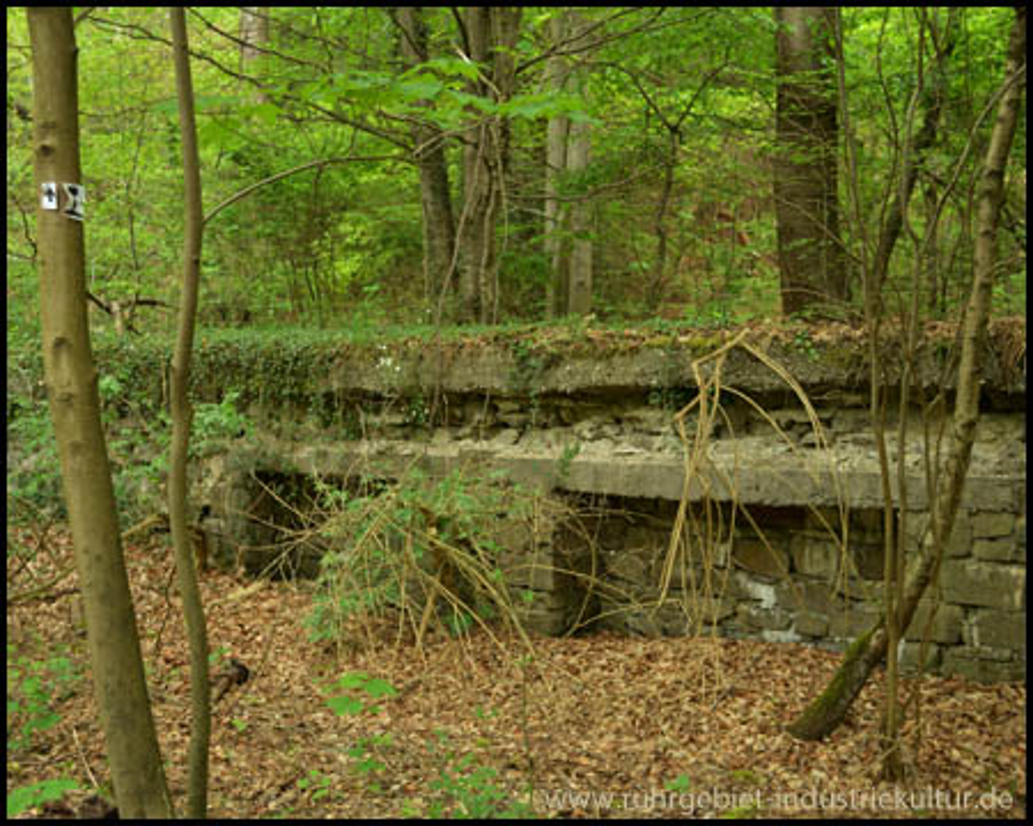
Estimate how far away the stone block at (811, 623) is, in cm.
502.0
